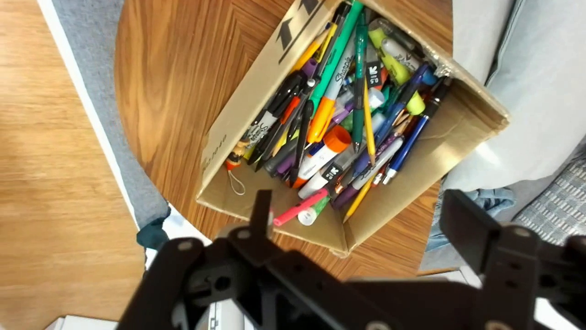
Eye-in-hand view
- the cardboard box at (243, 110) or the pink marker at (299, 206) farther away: The pink marker.
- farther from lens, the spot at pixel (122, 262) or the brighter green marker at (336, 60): The spot at pixel (122, 262).
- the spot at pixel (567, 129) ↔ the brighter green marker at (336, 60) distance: 82.7 centimeters.
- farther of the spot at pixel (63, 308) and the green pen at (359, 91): The spot at pixel (63, 308).
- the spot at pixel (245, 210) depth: 37.7 centimeters.
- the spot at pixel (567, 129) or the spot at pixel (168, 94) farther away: The spot at pixel (567, 129).
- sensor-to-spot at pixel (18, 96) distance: 127.2 centimeters.
